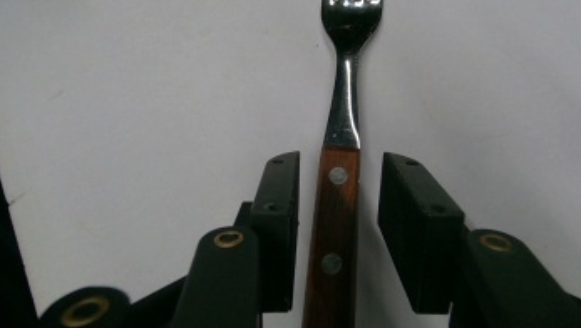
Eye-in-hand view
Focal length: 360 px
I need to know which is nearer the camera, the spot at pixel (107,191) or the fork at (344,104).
The fork at (344,104), it seems.
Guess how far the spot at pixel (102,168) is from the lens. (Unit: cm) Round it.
Somewhere near 14 centimeters.
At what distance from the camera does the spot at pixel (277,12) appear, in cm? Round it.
The camera is 15 centimeters from the spot at pixel (277,12).
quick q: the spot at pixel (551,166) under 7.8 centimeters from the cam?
No
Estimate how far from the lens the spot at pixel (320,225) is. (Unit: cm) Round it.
The camera is 10 centimeters from the spot at pixel (320,225).
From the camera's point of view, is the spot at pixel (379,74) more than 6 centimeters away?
Yes
